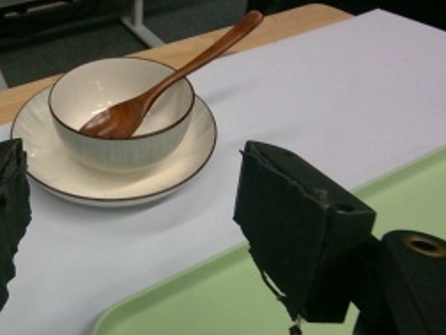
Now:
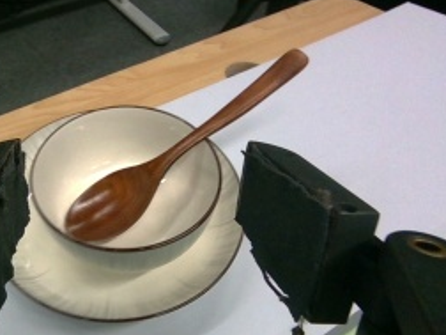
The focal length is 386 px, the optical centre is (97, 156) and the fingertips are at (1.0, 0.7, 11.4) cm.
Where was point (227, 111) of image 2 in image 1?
[202, 57]
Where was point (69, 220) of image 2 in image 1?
[82, 132]
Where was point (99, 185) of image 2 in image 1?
[103, 113]
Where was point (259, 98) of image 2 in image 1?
[227, 46]
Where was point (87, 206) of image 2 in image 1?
[94, 126]
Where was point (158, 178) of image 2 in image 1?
[147, 105]
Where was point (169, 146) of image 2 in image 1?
[156, 83]
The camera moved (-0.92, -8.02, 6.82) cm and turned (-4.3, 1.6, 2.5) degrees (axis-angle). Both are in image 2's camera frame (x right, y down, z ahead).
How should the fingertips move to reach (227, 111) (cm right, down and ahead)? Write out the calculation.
In image 1: (202, 57)
Lens distortion: small
With the camera's turn undone = (202, 57) rotated by (4.3, -1.6, -2.5) degrees = (188, 22)
Shift in y = 22 - 111 = -89 px
Pixels from centre = 22 - 156 = -134 px
Depth = (focal length * move down - pixels from centre * move ahead) / shift = (386 * (-8.02) - (-134) * 6.82) / (-89) = (-3095.72 - (-913.88)) / (-89) = -2181.84 / (-89) = 24.5 cm
Right of the camera = (x - centre x) * depth / focal length = (227 - 97) * 24.5 / 386 = 8.3 cm
Down from the camera = (y - centre y) * depth / focal length = (111 - 156) * 24.5 / 386 = -2.9 cm
From the fingertips = (right, down, depth) - fingertips = (8.3, -2.9, 24.5) - (1.0, 0.7, 11.4) = (7.3, -3.6, 13.1) cm
Between the fingers? no
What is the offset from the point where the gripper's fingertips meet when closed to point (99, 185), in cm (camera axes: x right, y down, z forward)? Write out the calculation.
In image 1: (103, 113)
Lens distortion: small
With the camera's turn undone = (103, 113) rotated by (4.3, -1.6, -2.5) degrees = (90, 83)
Shift in y = 83 - 185 = -102 px
Pixels from centre = 83 - 156 = -73 px
Depth = (focal length * move down - pixels from centre * move ahead) / shift = (386 * (-8.02) - (-73) * 6.82) / (-102) = (-3095.72 - (-497.86)) / (-102) = -2597.86 / (-102) = 25.5 cm
Right of the camera = (x - centre x) * depth / focal length = (99 - 97) * 25.5 / 386 = 0.1 cm
Down from the camera = (y - centre y) * depth / focal length = (185 - 156) * 25.5 / 386 = 1.9 cm
From the fingertips = (right, down, depth) - fingertips = (0.1, 1.9, 25.5) - (1.0, 0.7, 11.4) = (-0.9, 1.2, 14.1) cm
Between the fingers? no
